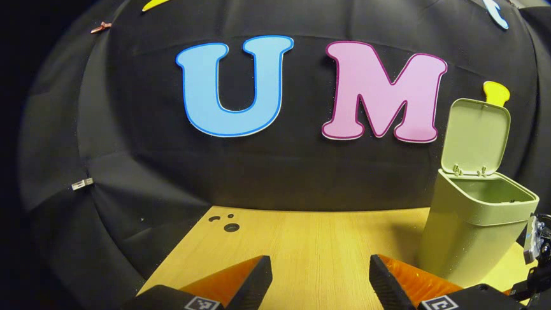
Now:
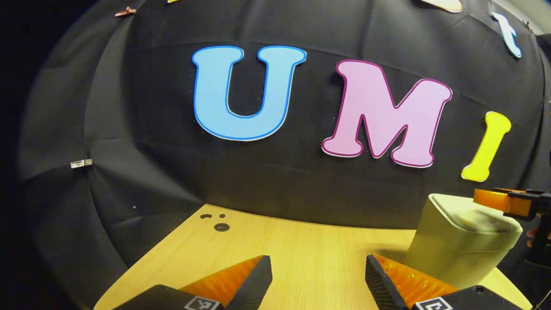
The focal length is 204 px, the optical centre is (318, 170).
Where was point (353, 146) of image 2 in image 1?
[354, 127]
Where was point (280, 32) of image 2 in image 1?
[263, 22]
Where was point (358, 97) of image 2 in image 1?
[353, 77]
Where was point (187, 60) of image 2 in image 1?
[171, 63]
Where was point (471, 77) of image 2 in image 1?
[463, 49]
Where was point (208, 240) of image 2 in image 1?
[219, 242]
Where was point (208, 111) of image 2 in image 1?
[200, 110]
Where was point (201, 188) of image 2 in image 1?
[206, 191]
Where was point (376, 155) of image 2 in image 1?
[379, 134]
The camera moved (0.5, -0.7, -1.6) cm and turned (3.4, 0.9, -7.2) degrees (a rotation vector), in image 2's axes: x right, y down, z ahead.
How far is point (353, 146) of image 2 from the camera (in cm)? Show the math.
In image 1: (354, 127)
Lens distortion: too large to triangulate
Estimated depth ≈ 54.4 cm
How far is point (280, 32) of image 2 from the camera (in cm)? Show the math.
In image 1: (263, 22)
Lens distortion: too large to triangulate
Estimated depth ≈ 40.6 cm
